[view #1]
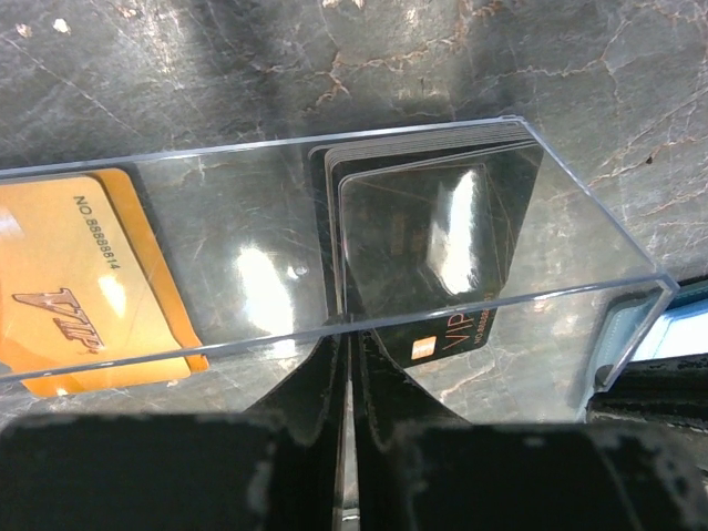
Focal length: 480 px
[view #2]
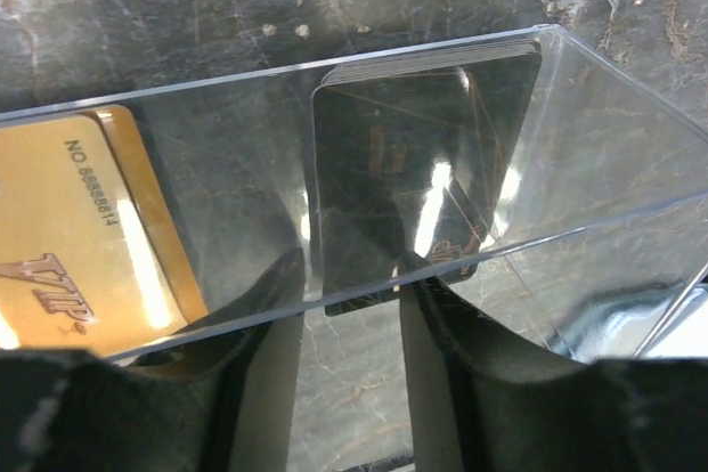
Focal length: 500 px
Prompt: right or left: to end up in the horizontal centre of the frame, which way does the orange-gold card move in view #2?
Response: right

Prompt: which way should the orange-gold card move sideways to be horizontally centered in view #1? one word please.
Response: right

